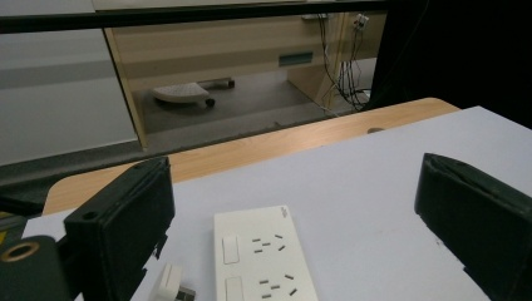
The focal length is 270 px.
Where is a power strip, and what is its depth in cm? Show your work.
Pixel: (261, 257)
Edge pixels: (213, 253), (303, 253)
Size in the image = 303 - 213 = 90 px
Real size ≈ 8.7 cm
Distance = focal length * real size / size in the image = 270 * 8.7 / 90 = 26.1 cm
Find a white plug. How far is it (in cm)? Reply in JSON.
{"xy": [170, 284], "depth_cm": 22.6}
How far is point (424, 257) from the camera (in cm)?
29.2
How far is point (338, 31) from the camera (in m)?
1.528
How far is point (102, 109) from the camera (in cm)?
125.0
